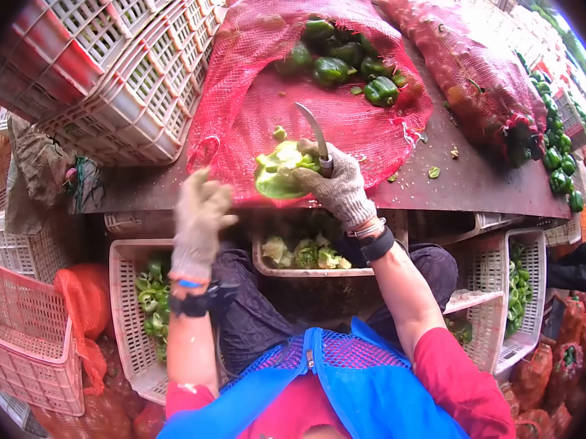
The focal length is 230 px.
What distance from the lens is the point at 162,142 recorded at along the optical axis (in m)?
0.391

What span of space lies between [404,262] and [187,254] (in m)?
0.286

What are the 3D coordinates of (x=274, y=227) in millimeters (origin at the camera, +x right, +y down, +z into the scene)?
(-44, 18, 539)

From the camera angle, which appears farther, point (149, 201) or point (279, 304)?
point (279, 304)

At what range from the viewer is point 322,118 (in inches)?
17.84

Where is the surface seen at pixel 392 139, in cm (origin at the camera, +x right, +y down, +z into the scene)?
(22.7, -18.6, 45.9)

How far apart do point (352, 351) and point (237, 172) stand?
0.378 m

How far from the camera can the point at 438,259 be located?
332mm

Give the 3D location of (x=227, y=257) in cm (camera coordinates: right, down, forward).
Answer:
(-11.3, 6.5, 37.1)

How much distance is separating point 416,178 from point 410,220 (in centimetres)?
35.4

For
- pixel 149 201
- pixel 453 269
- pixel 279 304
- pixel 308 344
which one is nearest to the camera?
pixel 308 344

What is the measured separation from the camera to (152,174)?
0.457 meters

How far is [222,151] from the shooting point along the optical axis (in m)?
0.427

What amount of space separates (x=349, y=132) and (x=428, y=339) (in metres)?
0.416

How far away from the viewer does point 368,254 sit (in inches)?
11.70

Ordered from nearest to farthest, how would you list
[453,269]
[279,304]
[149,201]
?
[453,269]
[149,201]
[279,304]

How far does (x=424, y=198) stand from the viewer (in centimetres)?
42.7

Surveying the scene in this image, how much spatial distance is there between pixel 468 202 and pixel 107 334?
1314 millimetres

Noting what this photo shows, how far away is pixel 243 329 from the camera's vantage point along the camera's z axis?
13.69 inches

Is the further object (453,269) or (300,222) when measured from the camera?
(300,222)

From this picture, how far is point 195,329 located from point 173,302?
0.048 meters

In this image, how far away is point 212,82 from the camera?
41.6cm

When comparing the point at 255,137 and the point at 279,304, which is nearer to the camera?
the point at 255,137
